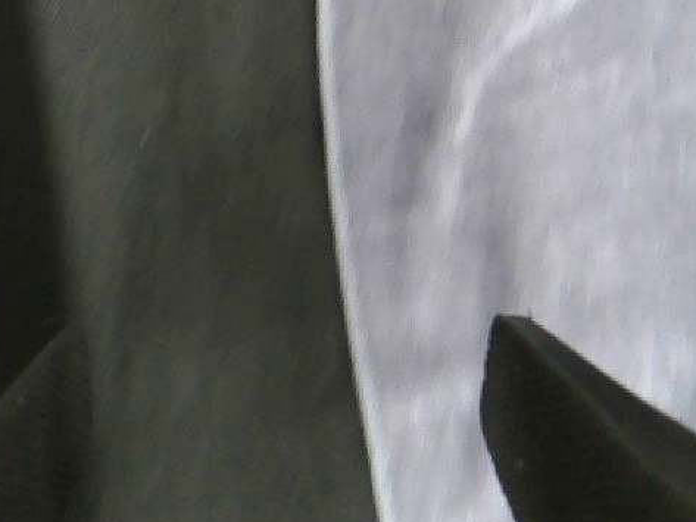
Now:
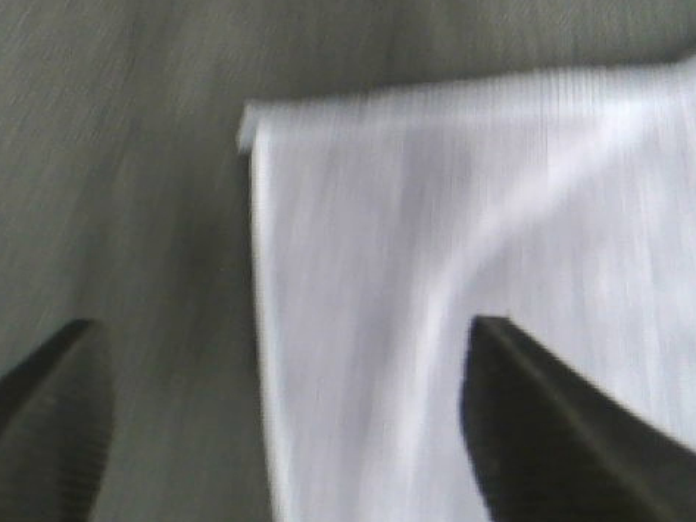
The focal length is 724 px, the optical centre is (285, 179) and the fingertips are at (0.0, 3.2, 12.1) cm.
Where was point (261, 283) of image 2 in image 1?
[324, 73]
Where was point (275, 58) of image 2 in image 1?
out of view
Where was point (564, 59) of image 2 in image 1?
out of view
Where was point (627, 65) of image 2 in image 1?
out of view
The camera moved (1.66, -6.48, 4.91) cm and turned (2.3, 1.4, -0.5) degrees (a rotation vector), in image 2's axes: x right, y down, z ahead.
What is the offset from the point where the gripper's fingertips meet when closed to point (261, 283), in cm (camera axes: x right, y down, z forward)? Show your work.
Same point in image 1: (324, 73)
Lens distortion: small
With the camera's turn undone = (324, 73) rotated by (-2.3, -1.4, 0.5) degrees = (307, 103)
Shift in y = 103 − 283 = -180 px
Pixels from centre = 103 − 179 = -76 px
Depth = (focal length × move down − pixels from centre × move ahead) ÷ shift = (724 × (-6.48) − (-76) × 4.91) ÷ (-180) = (-4691.52 − (-373.16)) ÷ (-180) = -4318.36 ÷ (-180) = 24.0 cm
Right of the camera = (x − centre x) × depth ÷ focal length = (261 − 285) × 24.0 ÷ 724 = -0.8 cm
Down from the camera = (y − centre y) × depth ÷ focal length = (283 − 179) × 24.0 ÷ 724 = 3.4 cm
From the fingertips = (right, down, depth) − fingertips = (-0.8, 3.4, 24.0) − (0.0, 3.2, 12.1) = (-0.8, 0.2, 11.9) cm
Between the fingers? no
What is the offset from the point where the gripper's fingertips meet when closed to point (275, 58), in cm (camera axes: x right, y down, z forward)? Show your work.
Same point in image 1: out of view, so can't triangulate
Depth by eye ≈ 25.3 cm
Right of the camera = (x − centre x) × depth ÷ focal length = (275 − 285) × 25.3 ÷ 724 = -0.3 cm
Down from the camera = (y − centre y) × depth ÷ focal length = (58 − 179) × 25.3 ÷ 724 = -4.2 cm
From the fingertips = (right, down, depth) − fingertips = (-0.3, -4.2, 25.3) − (0.0, 3.2, 12.1) = (-0.3, -7.4, 13.2) cm
Between the fingers? no
